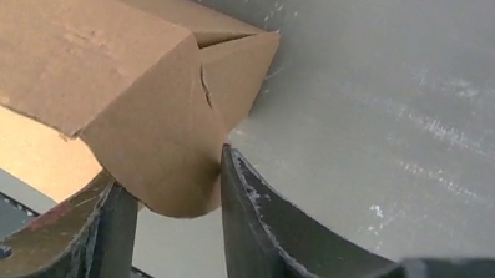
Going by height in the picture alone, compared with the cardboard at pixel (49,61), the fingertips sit lower.
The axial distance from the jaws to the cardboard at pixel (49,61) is 0.007 m.
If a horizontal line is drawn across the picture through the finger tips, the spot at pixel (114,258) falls below it.
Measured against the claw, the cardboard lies left.
